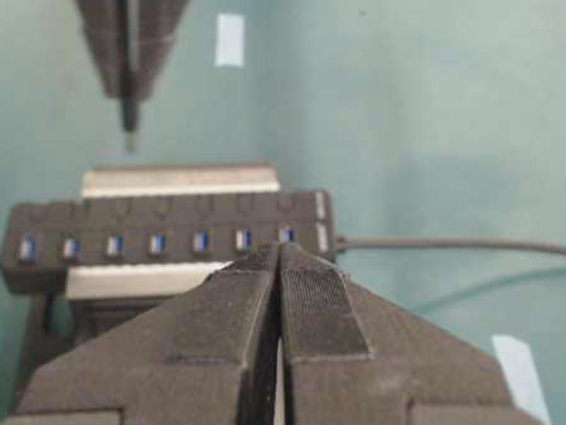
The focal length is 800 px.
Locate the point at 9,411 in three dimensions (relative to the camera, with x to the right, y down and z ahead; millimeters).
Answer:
(-133, 97, 391)

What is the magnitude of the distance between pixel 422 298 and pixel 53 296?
200 mm

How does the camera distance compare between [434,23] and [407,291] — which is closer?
[407,291]

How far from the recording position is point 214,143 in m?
0.52

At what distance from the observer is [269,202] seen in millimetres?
411

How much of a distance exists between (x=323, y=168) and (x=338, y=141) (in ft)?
0.09

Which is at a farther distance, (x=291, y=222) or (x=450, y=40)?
(x=450, y=40)

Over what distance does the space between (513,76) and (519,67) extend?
0.038 feet

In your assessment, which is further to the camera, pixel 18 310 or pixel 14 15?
pixel 14 15

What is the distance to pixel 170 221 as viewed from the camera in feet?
1.33

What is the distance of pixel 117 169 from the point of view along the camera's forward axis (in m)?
0.43

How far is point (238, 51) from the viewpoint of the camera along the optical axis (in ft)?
1.89

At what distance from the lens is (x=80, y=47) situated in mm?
582

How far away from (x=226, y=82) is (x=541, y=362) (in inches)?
11.04

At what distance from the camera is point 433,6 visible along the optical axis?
0.61 meters

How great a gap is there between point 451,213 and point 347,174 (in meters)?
0.07

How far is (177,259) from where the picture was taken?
0.39 metres

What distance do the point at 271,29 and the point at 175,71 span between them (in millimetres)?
82

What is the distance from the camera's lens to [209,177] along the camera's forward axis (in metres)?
0.43

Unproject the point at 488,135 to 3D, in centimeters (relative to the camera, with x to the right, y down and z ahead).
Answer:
(13.3, -5.0, 51.8)

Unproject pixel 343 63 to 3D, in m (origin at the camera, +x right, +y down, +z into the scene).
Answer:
(0.043, -0.105, 0.567)
